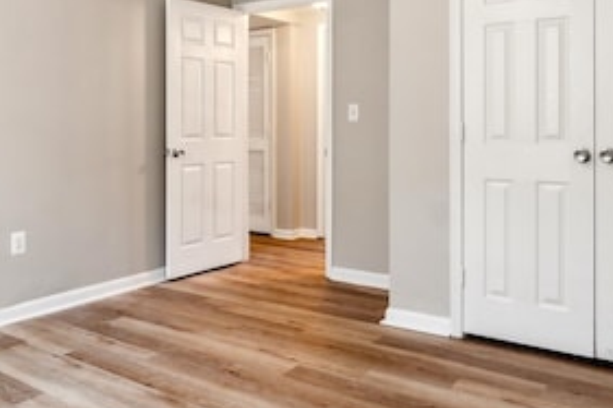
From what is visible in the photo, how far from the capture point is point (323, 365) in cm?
301

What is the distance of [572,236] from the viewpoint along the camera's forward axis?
3.12m

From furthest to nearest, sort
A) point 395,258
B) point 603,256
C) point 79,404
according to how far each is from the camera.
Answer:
1. point 395,258
2. point 603,256
3. point 79,404

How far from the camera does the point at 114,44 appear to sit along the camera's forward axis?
3967 mm

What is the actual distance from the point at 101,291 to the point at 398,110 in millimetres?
2216

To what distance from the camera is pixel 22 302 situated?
357 centimetres

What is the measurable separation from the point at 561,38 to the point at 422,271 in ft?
4.55

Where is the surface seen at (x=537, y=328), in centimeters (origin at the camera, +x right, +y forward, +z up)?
(110, 326, -58)

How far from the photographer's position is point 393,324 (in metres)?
3.62

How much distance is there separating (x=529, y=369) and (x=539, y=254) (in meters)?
0.55

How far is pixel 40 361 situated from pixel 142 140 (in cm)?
178

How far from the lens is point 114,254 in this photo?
163 inches

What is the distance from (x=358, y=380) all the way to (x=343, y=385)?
9cm

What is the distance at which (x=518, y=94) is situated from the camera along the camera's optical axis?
316 cm

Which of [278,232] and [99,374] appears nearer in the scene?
[99,374]

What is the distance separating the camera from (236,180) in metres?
4.93

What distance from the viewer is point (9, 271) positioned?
11.5 ft

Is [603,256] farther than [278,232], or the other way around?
[278,232]

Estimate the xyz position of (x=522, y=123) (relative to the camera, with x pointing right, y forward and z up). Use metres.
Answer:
(1.05, 3.16, 0.41)

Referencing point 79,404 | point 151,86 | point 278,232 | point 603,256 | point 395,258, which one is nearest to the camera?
point 79,404

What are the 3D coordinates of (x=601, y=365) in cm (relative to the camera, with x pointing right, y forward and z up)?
(133, 312, -72)

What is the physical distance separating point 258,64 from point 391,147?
3.30 metres

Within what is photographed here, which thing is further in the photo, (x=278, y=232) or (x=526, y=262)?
(x=278, y=232)
